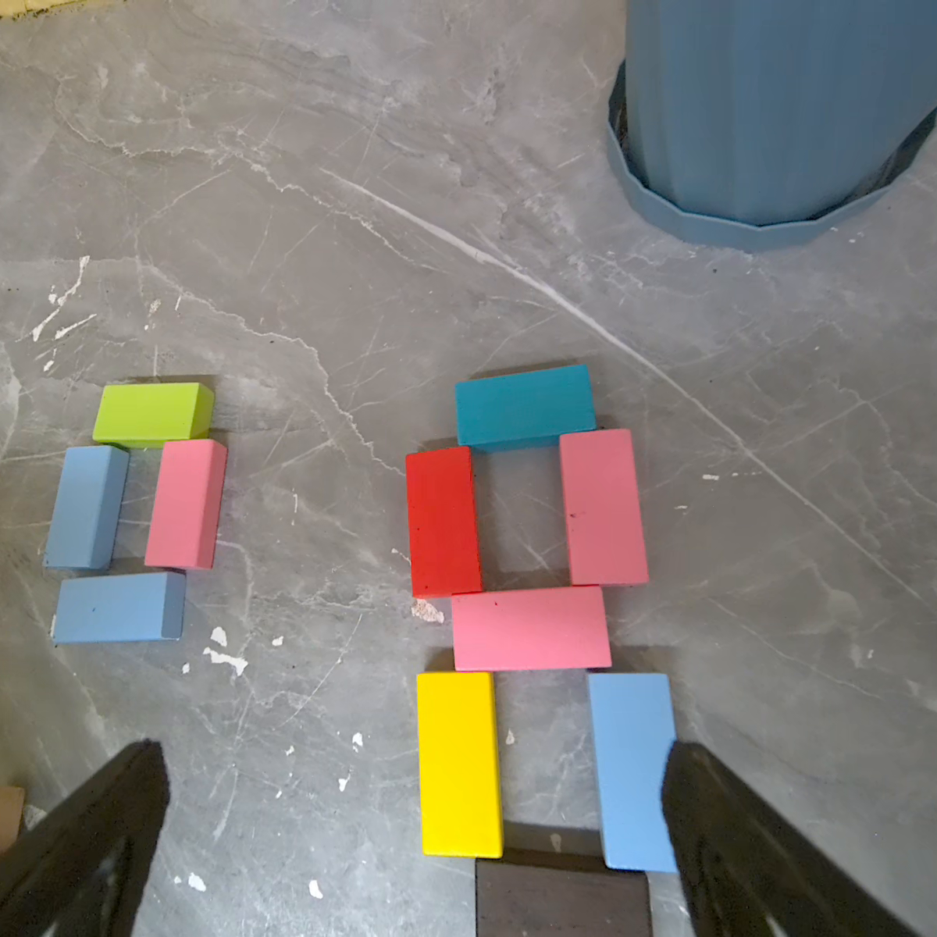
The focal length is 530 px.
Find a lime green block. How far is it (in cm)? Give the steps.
Pixel: (149, 415)
Edge pixels: (97, 417), (211, 414)
Size in the image = sqrt((211 - 97)**2 + (417 - 414)**2) = 114 px
Real size ~ 6.4 cm
Distance = focal length * real size / size in the image = 530 * 6.4 / 114 = 29.8 cm
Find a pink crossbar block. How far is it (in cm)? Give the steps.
Pixel: (535, 629)
Edge pixels: (452, 635), (606, 626)
Size in the image = sqrt((606 - 452)**2 + (635 - 626)**2) = 154 px
Real size ~ 5.9 cm
Distance = focal length * real size / size in the image = 530 * 5.9 / 154 = 20.3 cm
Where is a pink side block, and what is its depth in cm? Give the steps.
Pixel: (602, 509)
Edge pixels: (565, 513), (639, 505)
Size in the image = sqrt((639 - 565)**2 + (513 - 505)**2) = 74 px
Real size ~ 2.9 cm
Distance = focal length * real size / size in the image = 530 * 2.9 / 74 = 20.8 cm
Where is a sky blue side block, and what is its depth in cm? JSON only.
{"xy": [628, 697], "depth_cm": 19.5}
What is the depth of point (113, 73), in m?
0.380
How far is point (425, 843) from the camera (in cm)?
19.7
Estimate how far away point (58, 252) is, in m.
0.343
